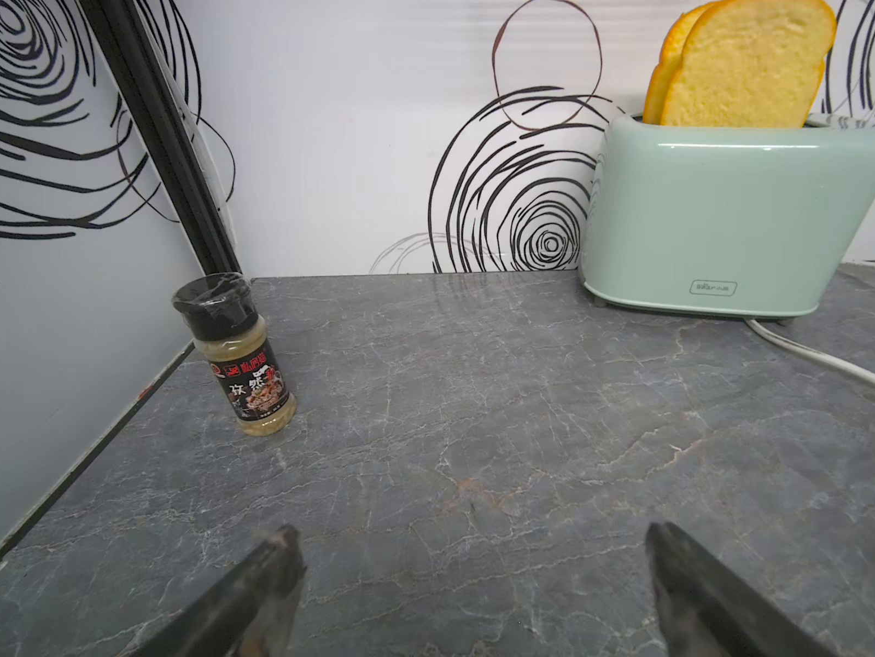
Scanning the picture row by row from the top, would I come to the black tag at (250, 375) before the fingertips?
Yes.

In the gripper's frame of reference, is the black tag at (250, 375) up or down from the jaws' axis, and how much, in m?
Shift 0.047 m down.

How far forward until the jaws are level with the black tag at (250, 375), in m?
0.145 m more.

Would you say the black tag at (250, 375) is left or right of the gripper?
Left, judging by the image.

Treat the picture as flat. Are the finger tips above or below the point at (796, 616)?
The finger tips appear above the point at (796, 616) in the picture.

